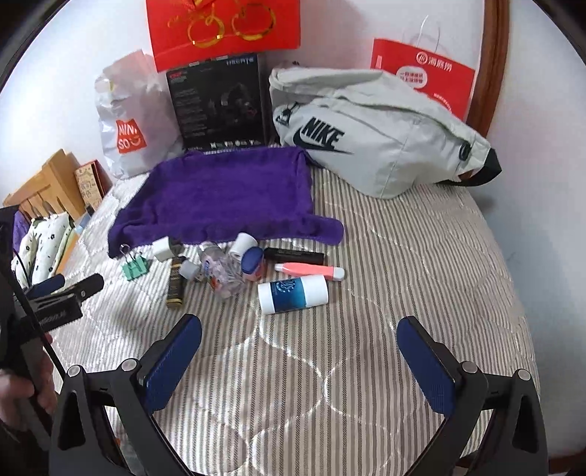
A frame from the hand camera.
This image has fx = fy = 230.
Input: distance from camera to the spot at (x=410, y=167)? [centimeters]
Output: 30.5 centimeters.
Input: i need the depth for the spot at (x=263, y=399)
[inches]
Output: 7.5 inches.
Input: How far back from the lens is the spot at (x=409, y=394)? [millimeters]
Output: 182 millimeters.
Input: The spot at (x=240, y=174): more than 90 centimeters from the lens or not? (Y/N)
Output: N.
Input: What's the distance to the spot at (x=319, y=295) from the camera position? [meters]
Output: 0.241 meters.
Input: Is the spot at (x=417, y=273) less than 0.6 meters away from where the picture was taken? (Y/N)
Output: Y.
